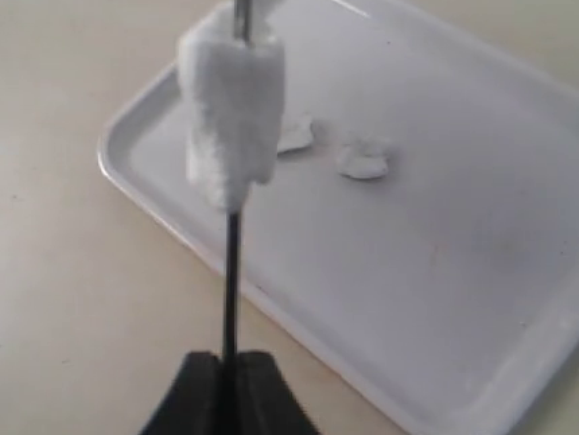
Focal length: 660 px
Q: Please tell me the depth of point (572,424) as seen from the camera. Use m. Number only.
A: 0.295
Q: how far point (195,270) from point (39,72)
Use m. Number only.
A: 0.177
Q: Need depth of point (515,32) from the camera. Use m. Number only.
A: 0.392
